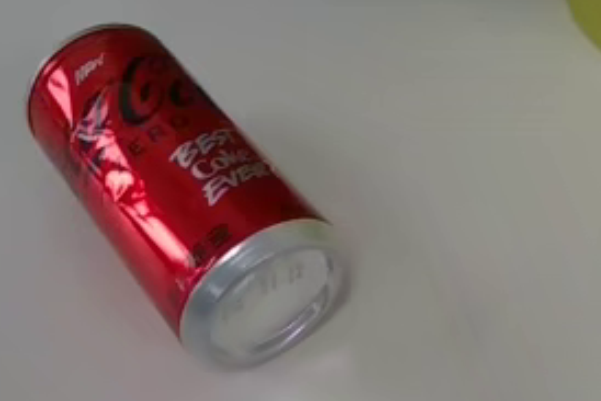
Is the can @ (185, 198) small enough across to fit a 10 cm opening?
Yes.
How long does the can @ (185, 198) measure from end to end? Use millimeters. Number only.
113
